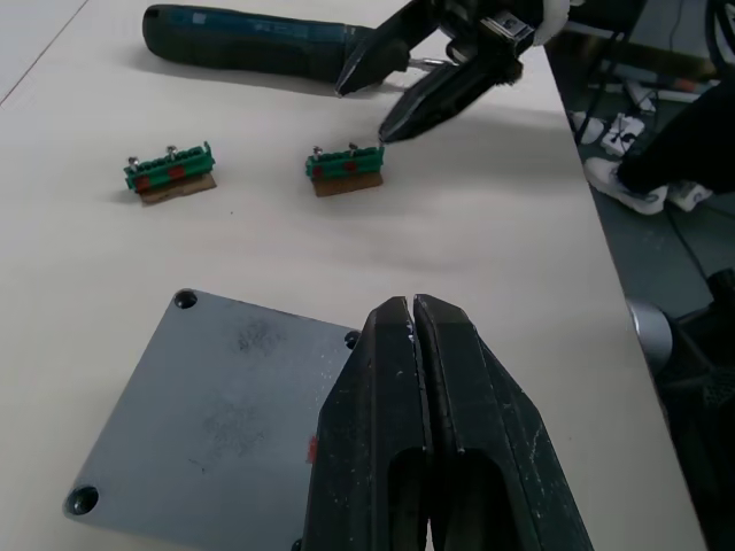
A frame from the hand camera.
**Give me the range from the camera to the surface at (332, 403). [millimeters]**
Roughly 67 mm.

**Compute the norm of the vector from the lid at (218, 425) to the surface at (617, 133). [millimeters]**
I'd say 1761 mm.

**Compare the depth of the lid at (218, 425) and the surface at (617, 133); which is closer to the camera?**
It looks like the lid at (218, 425) is nearer.

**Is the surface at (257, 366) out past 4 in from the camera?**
yes

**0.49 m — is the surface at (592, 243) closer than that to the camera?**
yes

